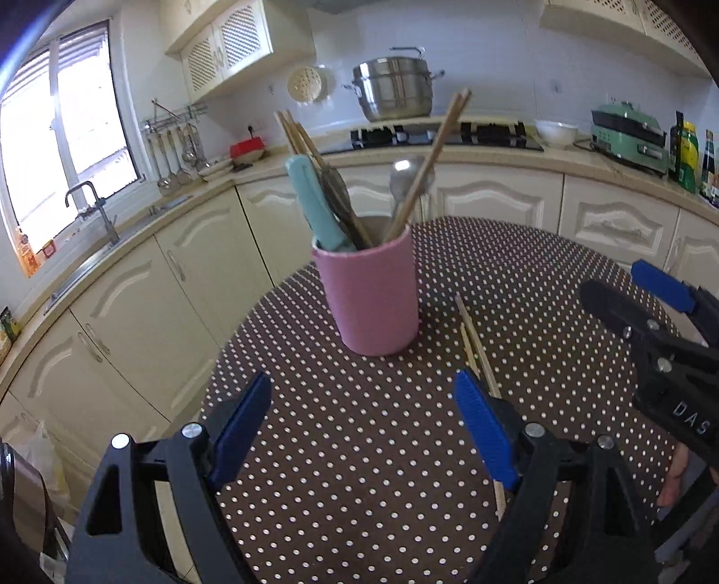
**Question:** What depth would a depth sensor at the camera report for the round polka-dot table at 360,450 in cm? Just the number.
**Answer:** 19.4

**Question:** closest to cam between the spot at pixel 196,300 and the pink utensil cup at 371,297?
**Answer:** pink utensil cup at 371,297

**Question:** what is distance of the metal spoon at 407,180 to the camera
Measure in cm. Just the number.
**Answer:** 22.4

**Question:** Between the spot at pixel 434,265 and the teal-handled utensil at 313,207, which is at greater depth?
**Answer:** spot at pixel 434,265

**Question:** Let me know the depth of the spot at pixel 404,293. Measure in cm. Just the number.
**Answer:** 24.1

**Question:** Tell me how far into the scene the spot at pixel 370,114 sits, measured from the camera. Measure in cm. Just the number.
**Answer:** 82.3

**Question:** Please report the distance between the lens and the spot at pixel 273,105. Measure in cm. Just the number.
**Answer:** 128.6

